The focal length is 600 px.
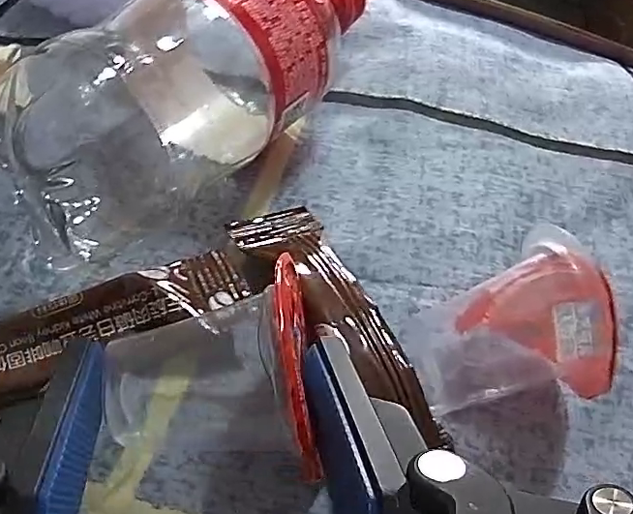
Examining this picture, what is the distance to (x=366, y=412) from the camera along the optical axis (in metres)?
0.096

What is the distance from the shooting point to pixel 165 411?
13.6cm

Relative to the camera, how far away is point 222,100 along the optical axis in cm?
14.8

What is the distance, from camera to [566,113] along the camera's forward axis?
22.9cm

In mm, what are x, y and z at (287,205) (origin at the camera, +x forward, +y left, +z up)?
(182, 9, 16)

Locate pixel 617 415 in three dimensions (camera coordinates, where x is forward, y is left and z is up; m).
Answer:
(0.148, -0.086, -0.045)

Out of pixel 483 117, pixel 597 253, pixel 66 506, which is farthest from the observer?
pixel 483 117

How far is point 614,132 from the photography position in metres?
0.222

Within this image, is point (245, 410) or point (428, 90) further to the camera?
point (428, 90)

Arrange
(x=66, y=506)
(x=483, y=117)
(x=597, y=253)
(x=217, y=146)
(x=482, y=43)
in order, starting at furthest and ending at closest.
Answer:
1. (x=482, y=43)
2. (x=483, y=117)
3. (x=597, y=253)
4. (x=217, y=146)
5. (x=66, y=506)

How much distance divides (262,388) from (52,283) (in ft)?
0.214

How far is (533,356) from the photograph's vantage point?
136mm

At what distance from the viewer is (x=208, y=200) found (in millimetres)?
180

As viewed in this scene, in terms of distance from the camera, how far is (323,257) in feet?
0.511

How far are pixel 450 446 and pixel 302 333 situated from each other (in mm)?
46

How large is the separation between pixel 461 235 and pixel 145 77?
104 mm

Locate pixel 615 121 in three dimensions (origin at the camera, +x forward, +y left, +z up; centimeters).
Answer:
(22.6, -12.9, 5.3)

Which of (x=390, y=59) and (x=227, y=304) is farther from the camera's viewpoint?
(x=390, y=59)

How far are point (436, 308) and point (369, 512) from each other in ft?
0.291

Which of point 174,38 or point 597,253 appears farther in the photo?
point 597,253

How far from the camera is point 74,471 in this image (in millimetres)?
84

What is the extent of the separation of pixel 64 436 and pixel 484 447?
0.326 feet

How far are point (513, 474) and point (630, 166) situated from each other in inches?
5.32
